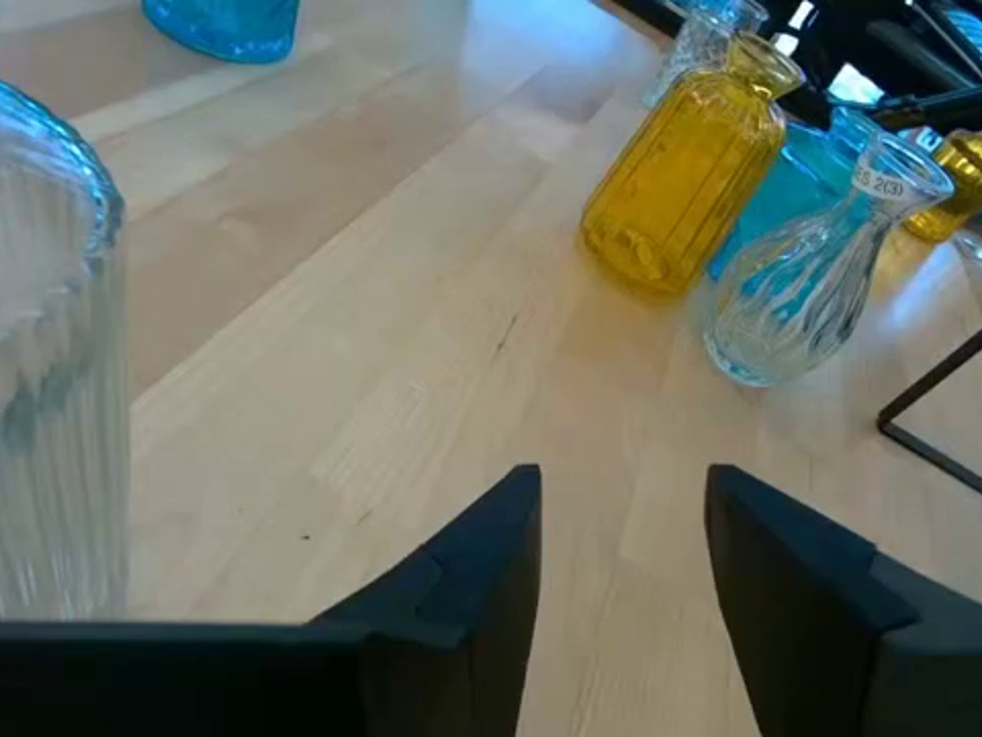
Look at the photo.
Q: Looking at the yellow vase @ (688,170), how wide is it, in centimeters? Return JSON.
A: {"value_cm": 5.5}
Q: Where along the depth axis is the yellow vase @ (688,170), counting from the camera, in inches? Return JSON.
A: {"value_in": 10.9}
